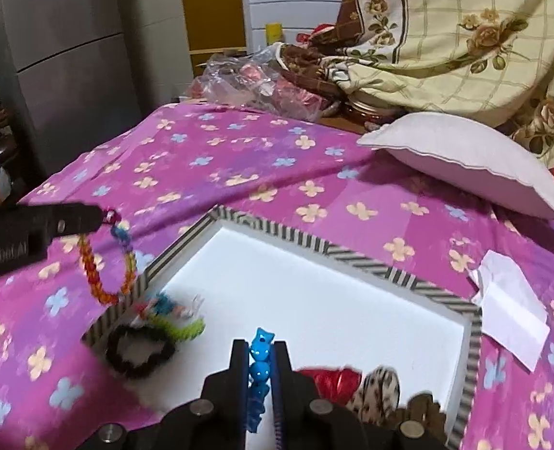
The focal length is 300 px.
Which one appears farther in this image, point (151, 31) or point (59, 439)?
point (151, 31)

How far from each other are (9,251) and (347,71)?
0.856 meters

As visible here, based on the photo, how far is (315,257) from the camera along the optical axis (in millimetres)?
328

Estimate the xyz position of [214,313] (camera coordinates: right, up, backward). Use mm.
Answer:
(-63, -89, -283)

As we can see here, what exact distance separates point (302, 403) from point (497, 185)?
0.452 metres

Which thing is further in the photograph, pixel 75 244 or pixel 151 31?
pixel 151 31

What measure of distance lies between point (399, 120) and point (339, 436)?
500 mm

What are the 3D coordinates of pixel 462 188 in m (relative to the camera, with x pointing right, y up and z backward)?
(0.319, 0.075, -0.435)

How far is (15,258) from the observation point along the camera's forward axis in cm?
7.5

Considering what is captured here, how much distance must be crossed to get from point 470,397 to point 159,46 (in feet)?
5.905

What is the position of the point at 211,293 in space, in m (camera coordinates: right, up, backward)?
(-0.070, -0.072, -0.303)

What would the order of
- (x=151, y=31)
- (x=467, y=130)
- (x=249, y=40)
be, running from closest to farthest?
(x=467, y=130)
(x=249, y=40)
(x=151, y=31)

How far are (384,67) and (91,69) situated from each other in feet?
3.785

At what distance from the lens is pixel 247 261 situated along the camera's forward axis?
33.8cm

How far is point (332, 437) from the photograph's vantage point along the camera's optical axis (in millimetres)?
59

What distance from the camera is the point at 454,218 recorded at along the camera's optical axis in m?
0.412

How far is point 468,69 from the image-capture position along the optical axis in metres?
0.618

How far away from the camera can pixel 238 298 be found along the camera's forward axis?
0.297 metres

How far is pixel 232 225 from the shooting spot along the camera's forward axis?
1.215ft

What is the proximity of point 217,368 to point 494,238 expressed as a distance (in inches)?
16.81

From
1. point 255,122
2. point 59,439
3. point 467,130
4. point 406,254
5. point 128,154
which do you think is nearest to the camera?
point 59,439

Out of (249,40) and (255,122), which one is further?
(249,40)

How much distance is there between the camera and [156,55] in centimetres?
136.8
